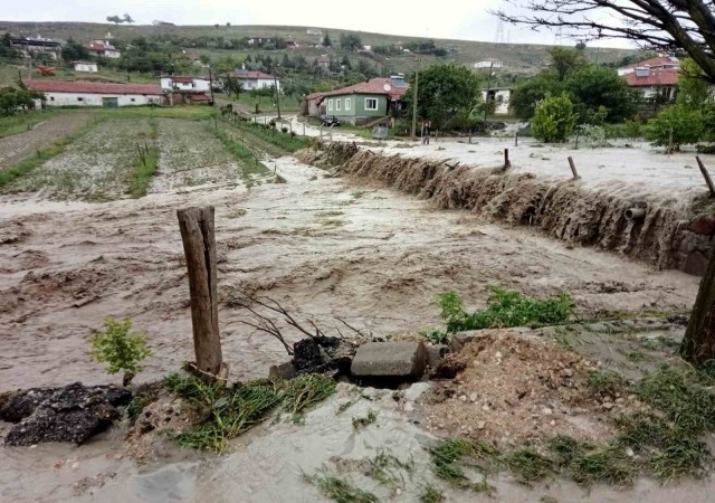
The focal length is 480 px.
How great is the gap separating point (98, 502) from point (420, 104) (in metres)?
37.8

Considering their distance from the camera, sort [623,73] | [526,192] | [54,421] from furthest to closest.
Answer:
1. [623,73]
2. [526,192]
3. [54,421]

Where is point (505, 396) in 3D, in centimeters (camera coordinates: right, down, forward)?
(134, 131, 434)

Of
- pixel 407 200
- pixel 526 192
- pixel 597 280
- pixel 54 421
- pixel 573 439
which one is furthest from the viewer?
pixel 407 200

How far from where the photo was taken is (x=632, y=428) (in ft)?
12.9

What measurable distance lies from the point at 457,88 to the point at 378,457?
37.6 metres

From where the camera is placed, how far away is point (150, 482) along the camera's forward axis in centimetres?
395

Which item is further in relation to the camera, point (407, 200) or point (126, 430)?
point (407, 200)

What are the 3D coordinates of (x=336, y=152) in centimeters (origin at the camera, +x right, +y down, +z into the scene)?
(-104, -500, 2428)

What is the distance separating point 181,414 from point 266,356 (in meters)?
2.14

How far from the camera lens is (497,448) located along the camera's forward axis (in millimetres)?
3854

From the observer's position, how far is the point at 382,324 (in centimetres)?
746

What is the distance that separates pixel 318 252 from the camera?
10.8 meters

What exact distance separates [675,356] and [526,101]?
41633mm

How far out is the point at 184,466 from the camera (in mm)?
4074

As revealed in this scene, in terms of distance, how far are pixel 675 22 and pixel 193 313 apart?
5542 millimetres

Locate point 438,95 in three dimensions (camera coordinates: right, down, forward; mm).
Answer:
(6285, -12094, 37281)

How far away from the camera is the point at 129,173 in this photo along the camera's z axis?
20.6 meters

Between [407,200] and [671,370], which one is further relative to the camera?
[407,200]

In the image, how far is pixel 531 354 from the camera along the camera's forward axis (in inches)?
186

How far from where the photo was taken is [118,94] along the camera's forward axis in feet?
206

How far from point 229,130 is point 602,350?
38.6 meters

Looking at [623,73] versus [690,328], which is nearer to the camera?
[690,328]
